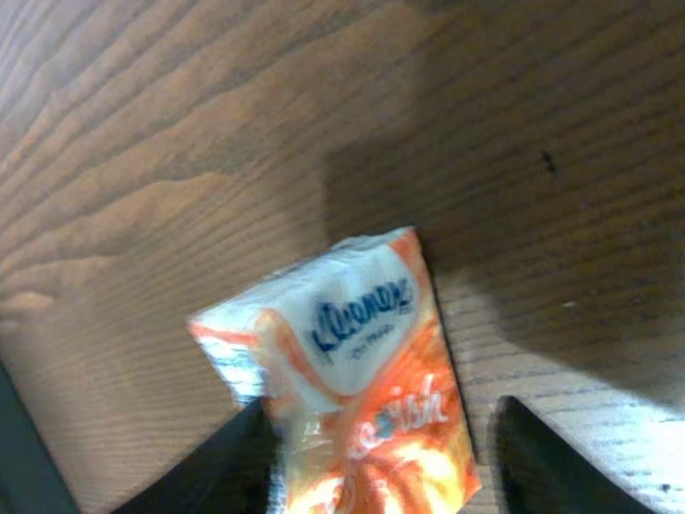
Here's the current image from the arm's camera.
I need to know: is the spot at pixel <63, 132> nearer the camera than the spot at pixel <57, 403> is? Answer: yes
